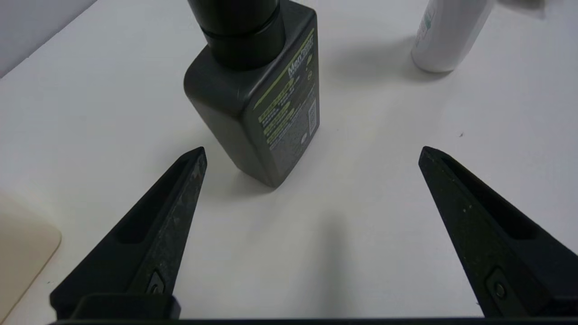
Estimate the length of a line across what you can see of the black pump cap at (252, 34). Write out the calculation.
True span ≈ 3.1 cm
Opposite edges: (204, 34), (284, 34)
Span in pixels = 284 - 204 = 80 px
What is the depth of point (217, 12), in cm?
9.7
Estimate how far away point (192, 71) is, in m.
0.124
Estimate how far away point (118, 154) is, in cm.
23.6
